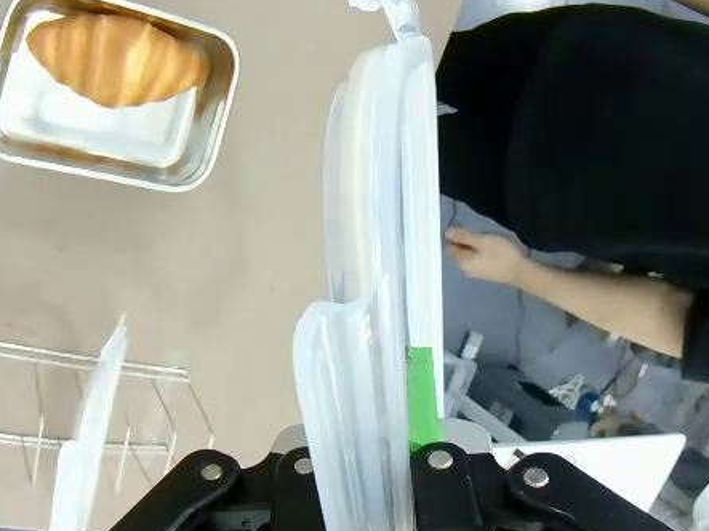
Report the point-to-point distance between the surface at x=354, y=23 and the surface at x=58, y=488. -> ~460 mm
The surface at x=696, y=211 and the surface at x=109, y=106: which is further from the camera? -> the surface at x=696, y=211
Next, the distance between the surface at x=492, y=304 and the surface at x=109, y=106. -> ~1880 mm
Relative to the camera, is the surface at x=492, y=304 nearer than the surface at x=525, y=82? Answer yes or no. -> no
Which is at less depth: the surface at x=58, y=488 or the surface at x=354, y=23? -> the surface at x=58, y=488
